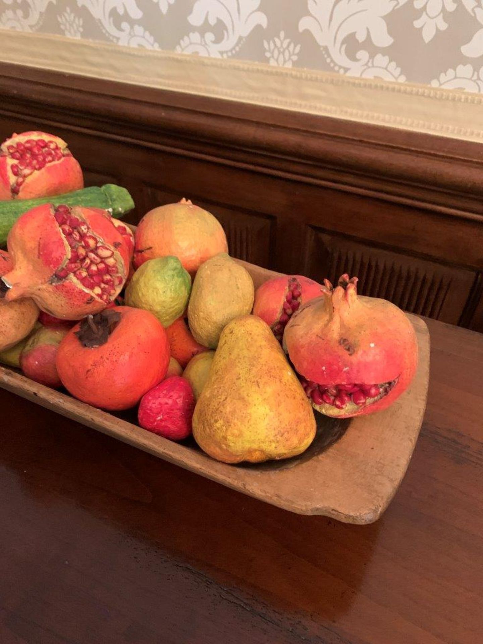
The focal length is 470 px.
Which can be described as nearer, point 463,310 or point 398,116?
point 398,116

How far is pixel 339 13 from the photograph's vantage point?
2.30ft

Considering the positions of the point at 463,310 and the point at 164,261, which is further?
the point at 463,310

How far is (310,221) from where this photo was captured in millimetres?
928

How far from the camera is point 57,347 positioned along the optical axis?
48 cm

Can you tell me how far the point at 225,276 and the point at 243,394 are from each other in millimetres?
139

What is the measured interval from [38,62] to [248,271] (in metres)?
0.82

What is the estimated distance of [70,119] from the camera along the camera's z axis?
105cm

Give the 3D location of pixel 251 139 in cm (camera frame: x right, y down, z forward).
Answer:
(2, -33, 85)

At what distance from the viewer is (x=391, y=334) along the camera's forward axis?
390 mm

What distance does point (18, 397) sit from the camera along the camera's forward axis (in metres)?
0.53

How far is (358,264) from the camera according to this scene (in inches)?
37.0

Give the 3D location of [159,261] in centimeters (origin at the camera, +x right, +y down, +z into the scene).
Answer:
(-8, -6, 48)

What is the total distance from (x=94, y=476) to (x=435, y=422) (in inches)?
13.8

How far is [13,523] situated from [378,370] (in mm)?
343

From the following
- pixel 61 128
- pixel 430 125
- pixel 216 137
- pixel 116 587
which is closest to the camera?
pixel 116 587

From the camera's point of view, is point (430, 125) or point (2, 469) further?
point (430, 125)

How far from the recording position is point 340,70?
0.74 metres

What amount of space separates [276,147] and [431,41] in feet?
0.92

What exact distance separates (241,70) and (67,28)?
0.39m

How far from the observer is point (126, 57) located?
91 centimetres

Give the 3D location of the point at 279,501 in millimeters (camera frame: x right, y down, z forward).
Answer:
(28, 132, 348)

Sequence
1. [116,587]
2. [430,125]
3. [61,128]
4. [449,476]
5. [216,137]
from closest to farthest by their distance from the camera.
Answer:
[116,587]
[449,476]
[430,125]
[216,137]
[61,128]
